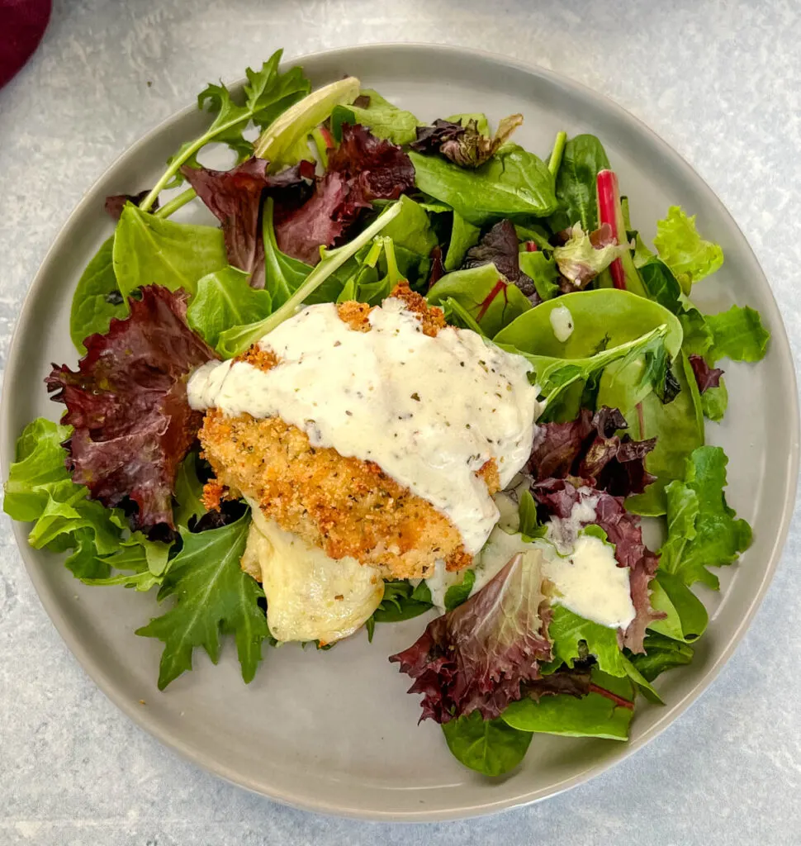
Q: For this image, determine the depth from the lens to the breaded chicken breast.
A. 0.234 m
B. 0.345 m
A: B
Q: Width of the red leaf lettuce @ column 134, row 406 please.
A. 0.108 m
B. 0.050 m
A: B
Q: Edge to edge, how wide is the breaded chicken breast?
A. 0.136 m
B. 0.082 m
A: B
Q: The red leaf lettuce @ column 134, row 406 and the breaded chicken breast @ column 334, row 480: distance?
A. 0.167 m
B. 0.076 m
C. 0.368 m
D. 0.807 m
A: B
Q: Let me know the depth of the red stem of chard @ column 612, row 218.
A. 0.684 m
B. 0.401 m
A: B
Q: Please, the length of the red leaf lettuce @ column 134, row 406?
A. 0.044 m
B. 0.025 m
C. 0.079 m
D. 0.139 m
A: C
